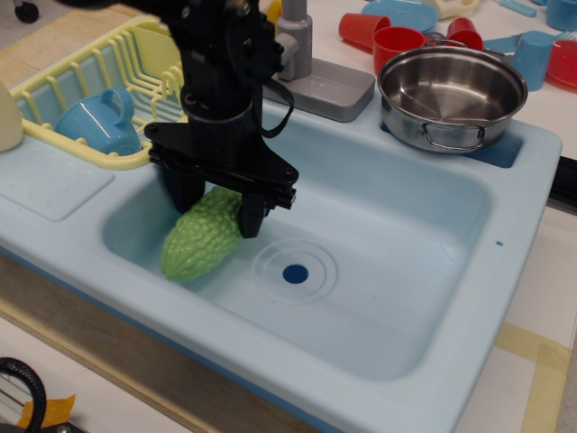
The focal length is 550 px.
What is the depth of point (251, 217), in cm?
35.6
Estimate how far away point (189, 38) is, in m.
0.274
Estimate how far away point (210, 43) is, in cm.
27.3
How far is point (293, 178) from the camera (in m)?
0.328
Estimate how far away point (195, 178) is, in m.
0.381
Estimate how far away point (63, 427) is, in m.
0.261
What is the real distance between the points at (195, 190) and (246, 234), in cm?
5.0
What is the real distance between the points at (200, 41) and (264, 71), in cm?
3.7
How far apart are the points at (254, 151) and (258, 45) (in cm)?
8.0
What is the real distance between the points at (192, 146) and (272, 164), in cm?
4.9
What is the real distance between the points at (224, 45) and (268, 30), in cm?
2.3
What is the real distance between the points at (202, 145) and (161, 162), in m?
0.040
